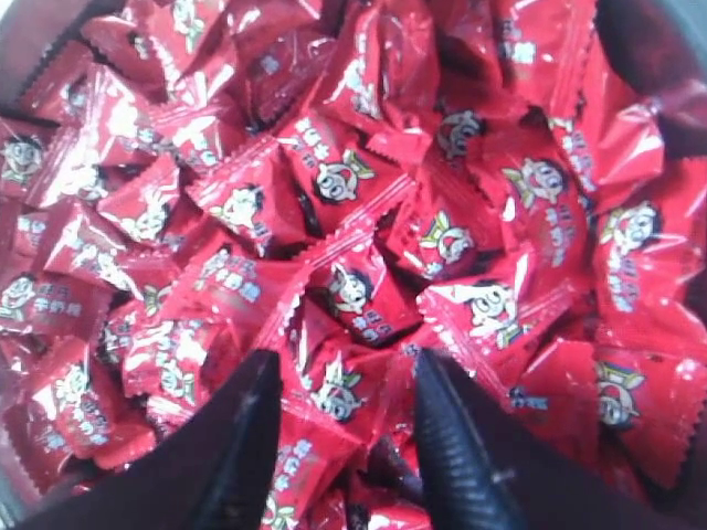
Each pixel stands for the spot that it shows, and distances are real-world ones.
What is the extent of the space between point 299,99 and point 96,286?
9.4 cm

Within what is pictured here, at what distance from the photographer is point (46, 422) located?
0.174m

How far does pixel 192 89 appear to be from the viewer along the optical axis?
0.469ft

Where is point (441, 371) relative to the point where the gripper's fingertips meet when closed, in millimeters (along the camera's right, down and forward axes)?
(17, -7, -17)

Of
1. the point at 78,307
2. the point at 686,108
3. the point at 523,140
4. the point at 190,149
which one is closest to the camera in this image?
the point at 686,108

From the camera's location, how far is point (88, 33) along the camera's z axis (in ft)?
0.533

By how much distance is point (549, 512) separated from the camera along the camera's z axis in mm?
62

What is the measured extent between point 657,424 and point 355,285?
76 mm

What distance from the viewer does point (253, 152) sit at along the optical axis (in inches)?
5.88

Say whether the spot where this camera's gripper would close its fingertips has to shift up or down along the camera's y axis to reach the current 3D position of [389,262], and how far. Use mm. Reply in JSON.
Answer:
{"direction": "up", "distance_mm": 26}

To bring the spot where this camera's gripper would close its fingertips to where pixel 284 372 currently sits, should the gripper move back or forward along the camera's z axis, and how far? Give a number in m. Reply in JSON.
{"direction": "forward", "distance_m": 0.025}

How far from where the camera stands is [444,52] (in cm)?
12.3

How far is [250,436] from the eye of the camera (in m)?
0.088

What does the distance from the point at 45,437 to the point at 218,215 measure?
9.5 cm

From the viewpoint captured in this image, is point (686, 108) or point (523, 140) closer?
point (686, 108)

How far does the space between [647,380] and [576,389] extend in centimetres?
1.5

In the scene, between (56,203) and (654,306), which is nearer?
(654,306)

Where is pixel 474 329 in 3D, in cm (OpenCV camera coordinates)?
(3.0, 2.2, 13.5)

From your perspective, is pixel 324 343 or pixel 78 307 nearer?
pixel 324 343

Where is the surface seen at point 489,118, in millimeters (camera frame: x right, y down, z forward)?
(33, -29, 129)

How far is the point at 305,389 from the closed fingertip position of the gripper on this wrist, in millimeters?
22

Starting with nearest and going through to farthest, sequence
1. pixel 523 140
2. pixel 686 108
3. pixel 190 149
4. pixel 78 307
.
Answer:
pixel 686 108 < pixel 523 140 < pixel 190 149 < pixel 78 307

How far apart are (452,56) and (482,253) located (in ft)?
0.156

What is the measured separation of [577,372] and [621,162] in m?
0.048

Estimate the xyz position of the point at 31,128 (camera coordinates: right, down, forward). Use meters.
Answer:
(-0.099, -0.035, 0.170)

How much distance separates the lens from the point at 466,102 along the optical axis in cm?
12.9

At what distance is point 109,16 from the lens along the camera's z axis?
0.523 feet
